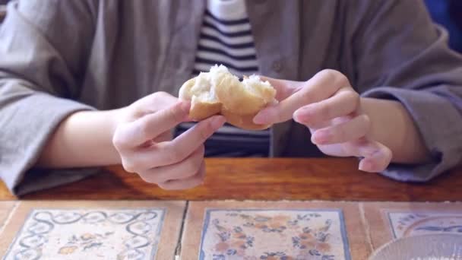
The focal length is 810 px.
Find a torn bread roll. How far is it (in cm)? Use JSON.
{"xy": [228, 97], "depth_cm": 76.9}
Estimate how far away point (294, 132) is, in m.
1.045
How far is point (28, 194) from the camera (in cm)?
87.2
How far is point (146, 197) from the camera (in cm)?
86.1
